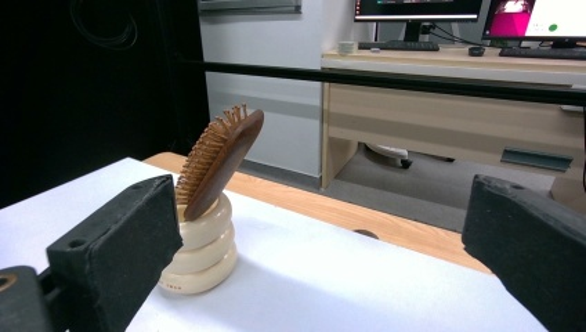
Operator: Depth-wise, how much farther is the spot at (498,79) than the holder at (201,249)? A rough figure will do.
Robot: 0.8 m
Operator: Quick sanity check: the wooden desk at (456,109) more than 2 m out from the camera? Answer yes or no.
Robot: no
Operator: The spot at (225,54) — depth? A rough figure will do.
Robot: 1.6 m
